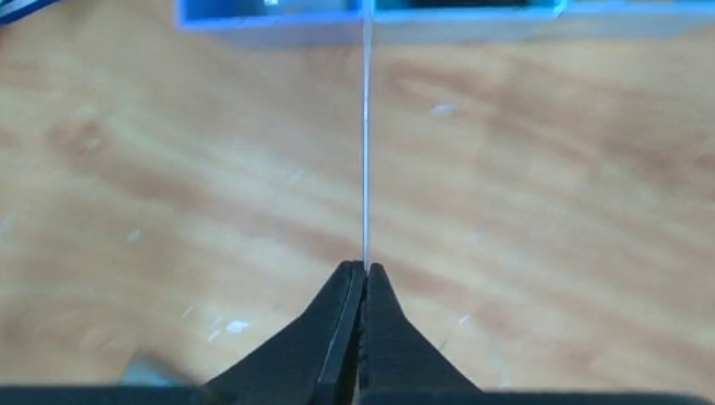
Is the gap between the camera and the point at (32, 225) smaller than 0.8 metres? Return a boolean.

true

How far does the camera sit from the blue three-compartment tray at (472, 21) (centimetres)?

about 25.7 centimetres

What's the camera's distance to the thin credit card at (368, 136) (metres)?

about 0.325 metres

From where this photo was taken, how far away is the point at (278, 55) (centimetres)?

about 32.6 centimetres

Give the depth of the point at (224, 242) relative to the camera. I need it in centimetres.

about 33.6 centimetres

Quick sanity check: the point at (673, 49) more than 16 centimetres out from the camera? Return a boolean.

true

